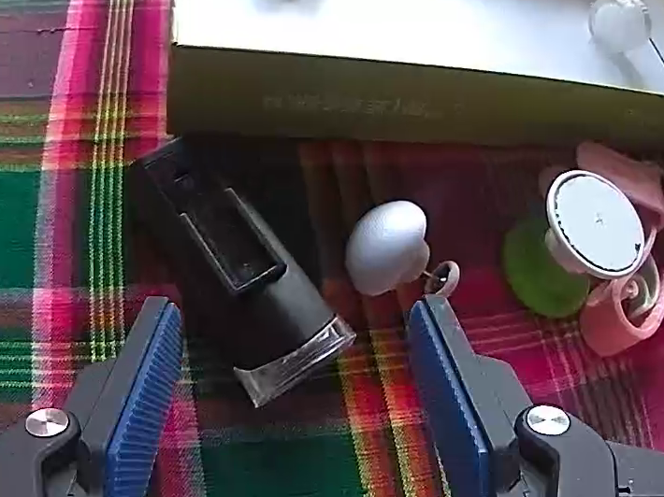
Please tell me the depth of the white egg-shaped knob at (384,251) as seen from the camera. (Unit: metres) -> Roughly 0.137 metres from the viewpoint.
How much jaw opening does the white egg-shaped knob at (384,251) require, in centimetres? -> 2.2 centimetres wide.
